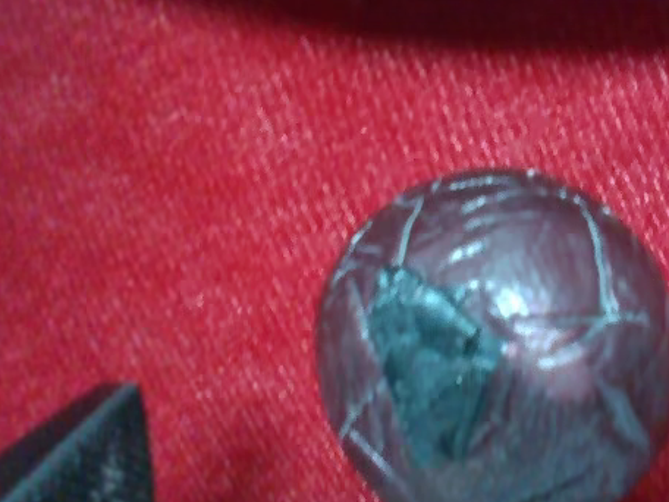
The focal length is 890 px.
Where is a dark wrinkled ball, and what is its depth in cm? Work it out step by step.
Position in the image: (499, 335)
Edges: (377, 215), (620, 498)
Span in the image = √((620 - 377)² + (498 - 215)²) = 373 px
True span ≈ 5.5 cm
Distance from the camera = focal length × true span / span in the image = 890 × 5.5 / 373 = 13.1 cm
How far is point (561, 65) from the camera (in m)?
0.17
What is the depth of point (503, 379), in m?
0.12
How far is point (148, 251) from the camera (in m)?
0.18
